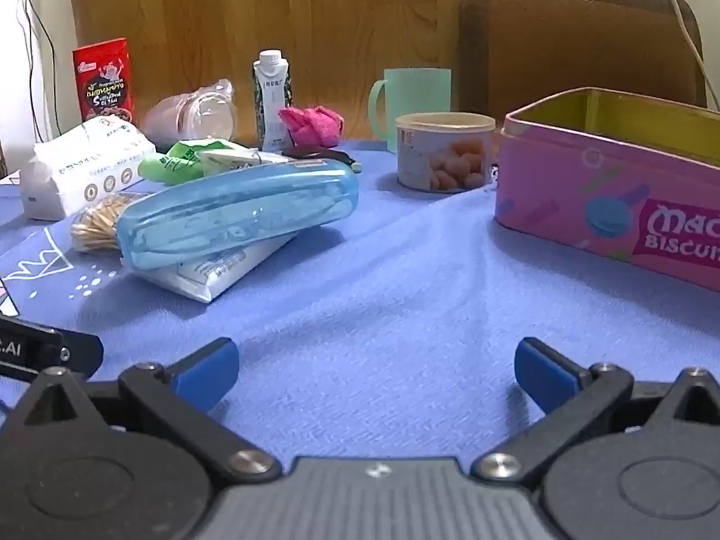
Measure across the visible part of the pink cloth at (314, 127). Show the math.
Physical span ≈ 7.4 cm
Edge pixels: (285, 127), (343, 127)
Apparent span = 343 - 285 = 58 px
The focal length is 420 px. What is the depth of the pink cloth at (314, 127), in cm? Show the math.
Depth = focal length × physical span / apparent span = 420 × 7.4 / 58 = 53.6 cm
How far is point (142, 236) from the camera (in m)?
0.202
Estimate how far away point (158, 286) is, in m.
0.222
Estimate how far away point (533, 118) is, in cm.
29.8
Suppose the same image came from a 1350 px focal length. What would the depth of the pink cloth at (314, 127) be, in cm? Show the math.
Depth = focal length × physical span / apparent span = 1350 × 7.4 / 58 = 172.2 cm
